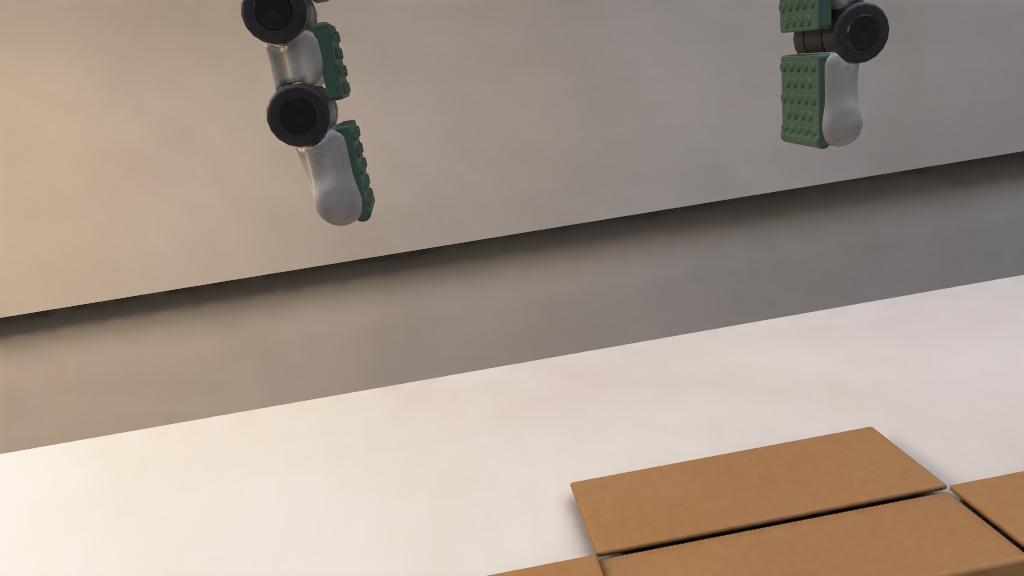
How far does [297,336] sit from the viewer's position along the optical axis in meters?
1.228

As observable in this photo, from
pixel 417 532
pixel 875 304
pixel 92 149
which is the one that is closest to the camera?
pixel 417 532

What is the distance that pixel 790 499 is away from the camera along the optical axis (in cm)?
41.0

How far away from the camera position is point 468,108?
3.613 feet

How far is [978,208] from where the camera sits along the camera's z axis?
1.305m

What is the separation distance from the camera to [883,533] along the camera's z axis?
0.379 meters

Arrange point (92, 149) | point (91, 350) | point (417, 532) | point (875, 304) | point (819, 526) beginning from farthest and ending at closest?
1. point (91, 350)
2. point (92, 149)
3. point (875, 304)
4. point (417, 532)
5. point (819, 526)

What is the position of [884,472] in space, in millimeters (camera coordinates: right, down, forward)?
(194, 96, 422)

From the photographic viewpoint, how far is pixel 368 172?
1108 millimetres

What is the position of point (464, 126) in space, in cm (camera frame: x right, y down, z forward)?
(-6.5, -22.1, 110.7)

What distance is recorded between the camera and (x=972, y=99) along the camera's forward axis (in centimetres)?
118.2

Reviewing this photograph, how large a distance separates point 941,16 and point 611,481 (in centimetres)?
101.4

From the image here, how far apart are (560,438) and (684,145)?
72.0 centimetres

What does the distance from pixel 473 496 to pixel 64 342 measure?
0.955 meters

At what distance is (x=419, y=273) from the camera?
4.018ft

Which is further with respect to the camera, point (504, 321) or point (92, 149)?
point (504, 321)

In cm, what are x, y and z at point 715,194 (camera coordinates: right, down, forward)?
(29.5, -13.6, 117.4)

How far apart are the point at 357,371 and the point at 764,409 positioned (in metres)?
0.830

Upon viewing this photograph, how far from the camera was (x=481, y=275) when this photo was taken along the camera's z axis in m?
1.237

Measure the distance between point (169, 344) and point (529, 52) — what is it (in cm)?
67.9

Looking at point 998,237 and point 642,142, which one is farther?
point 998,237

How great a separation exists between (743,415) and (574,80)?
2.267 feet

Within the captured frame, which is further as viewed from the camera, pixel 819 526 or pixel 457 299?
pixel 457 299
